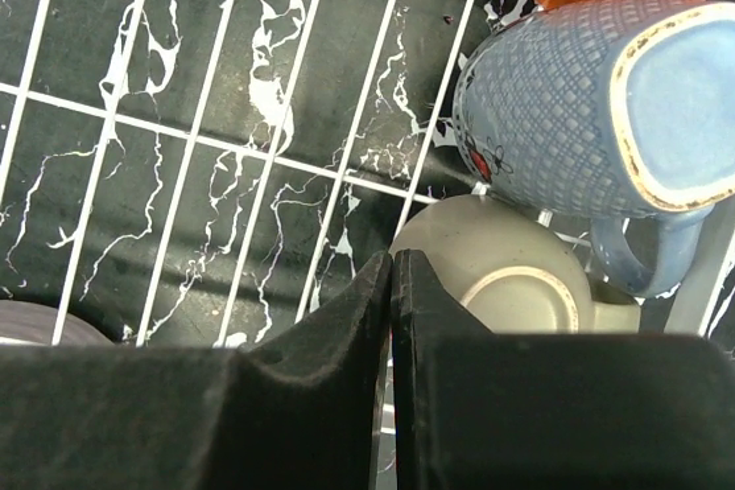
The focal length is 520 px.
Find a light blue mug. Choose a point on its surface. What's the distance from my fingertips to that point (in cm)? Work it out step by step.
Where the fingertips would meet: pixel (394, 259), depth ≈ 14.9 cm
Light blue mug: pixel (608, 110), depth ≈ 11.1 cm
Forward = object depth - fingertip depth = 11.1 - 14.9 = -3.8 cm
Right of the fingertips ≈ 4.8 cm
Down from the fingertips ≈ -3.6 cm
Straight-line distance = sqrt(forward^2 + right^2 + down^2) = sqrt((-3.8)^2 + 4.8^2 + (-3.6)^2) = 7.1 cm
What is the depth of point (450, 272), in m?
0.149
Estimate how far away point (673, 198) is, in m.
0.114
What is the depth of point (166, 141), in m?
0.217
